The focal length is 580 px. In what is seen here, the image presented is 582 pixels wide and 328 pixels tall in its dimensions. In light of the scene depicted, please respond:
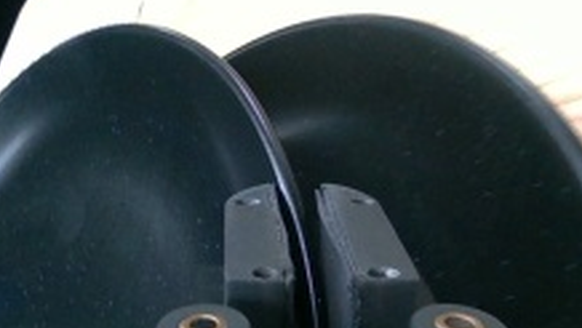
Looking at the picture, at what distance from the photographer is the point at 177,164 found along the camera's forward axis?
0.169 m

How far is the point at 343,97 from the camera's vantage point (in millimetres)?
162

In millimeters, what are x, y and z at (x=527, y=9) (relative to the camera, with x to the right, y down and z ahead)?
(66, -43, 171)

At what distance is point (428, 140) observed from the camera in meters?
0.142

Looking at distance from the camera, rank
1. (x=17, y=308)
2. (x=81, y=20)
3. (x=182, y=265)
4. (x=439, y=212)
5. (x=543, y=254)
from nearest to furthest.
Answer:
1. (x=543, y=254)
2. (x=439, y=212)
3. (x=182, y=265)
4. (x=17, y=308)
5. (x=81, y=20)

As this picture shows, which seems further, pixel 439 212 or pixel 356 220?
pixel 439 212

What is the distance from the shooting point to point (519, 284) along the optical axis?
11.9cm

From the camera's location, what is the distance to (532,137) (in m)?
0.119

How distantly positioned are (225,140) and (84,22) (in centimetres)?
37.5

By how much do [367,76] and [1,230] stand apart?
0.153 metres

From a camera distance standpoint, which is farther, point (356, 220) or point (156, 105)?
point (156, 105)

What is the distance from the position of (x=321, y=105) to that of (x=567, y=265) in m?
0.080

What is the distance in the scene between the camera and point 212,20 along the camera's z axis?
307 mm

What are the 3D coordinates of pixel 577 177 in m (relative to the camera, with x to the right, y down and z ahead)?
(0.052, 0.003, 0.110)

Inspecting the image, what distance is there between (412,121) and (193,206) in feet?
0.207

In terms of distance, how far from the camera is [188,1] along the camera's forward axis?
0.340 metres

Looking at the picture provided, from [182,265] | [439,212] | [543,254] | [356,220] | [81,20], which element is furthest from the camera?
[81,20]

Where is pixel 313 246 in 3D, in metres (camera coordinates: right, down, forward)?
(0.004, 0.014, 0.099)

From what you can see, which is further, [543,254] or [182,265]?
[182,265]

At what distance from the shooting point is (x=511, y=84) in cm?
12.3

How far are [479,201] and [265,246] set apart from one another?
0.064 metres

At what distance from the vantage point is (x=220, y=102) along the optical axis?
0.486 feet
